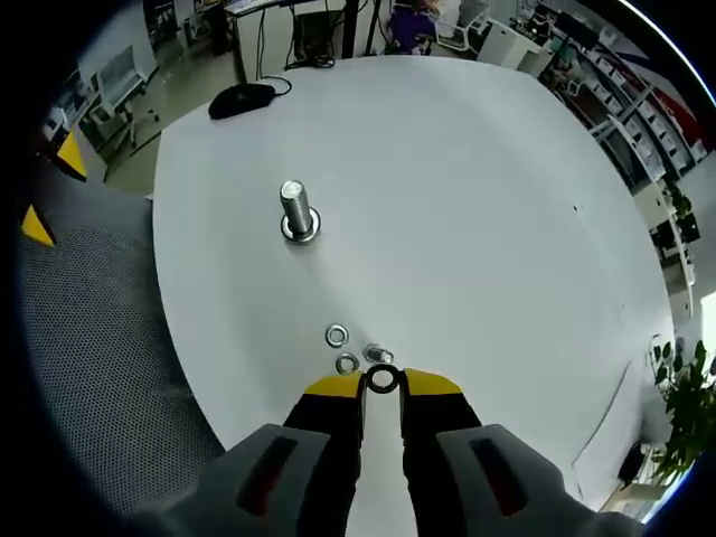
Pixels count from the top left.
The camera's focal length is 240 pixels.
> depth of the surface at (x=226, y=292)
0.189 metres, roughly.
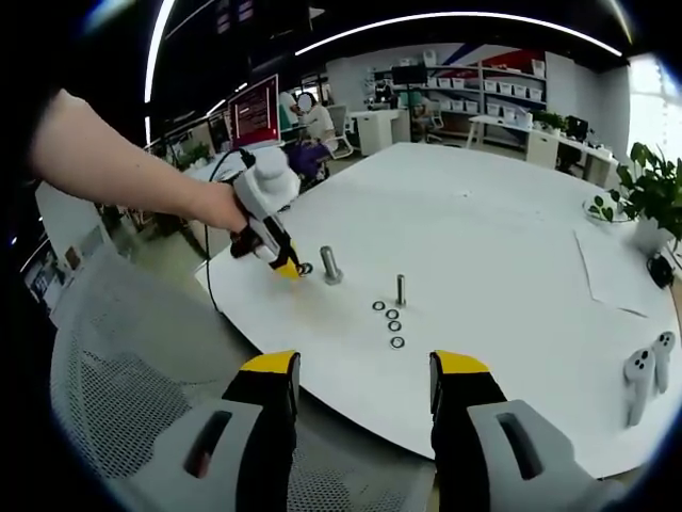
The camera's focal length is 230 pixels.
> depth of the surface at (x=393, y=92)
3.515 metres, roughly.
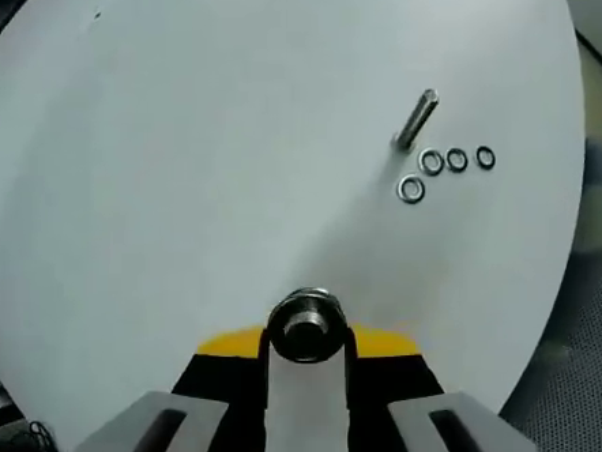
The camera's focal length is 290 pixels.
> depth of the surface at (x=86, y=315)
0.179 metres, roughly.
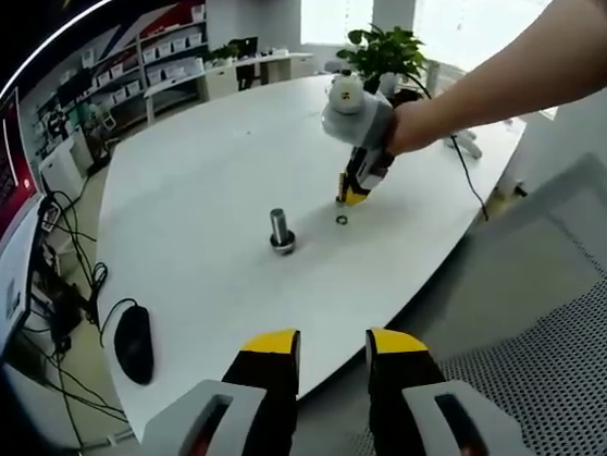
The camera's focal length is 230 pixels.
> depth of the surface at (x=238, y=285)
0.296 metres, roughly.
